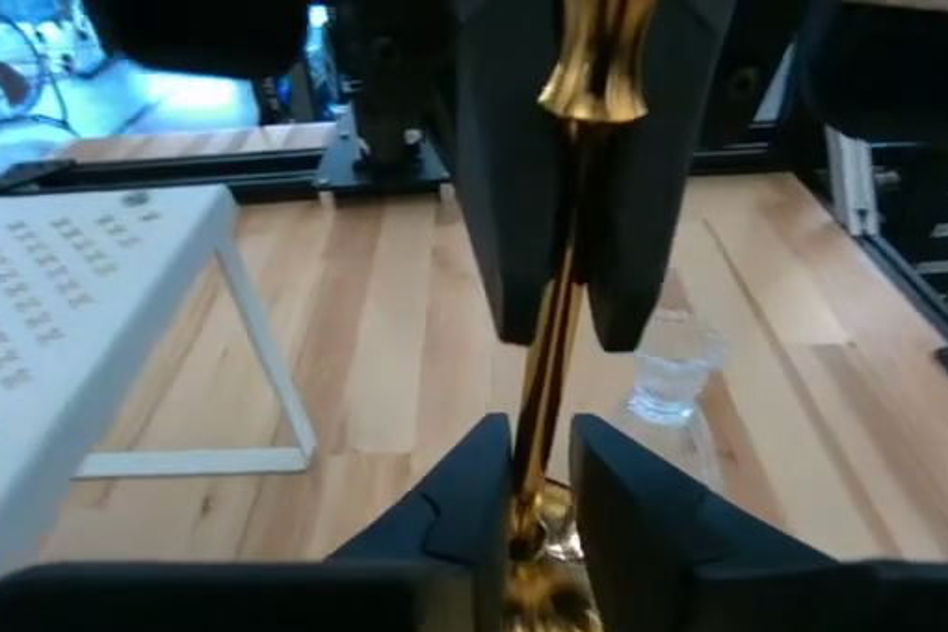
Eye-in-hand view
- the gold holder seen at (616, 36) lateral position vs fingertips: right by 7 mm
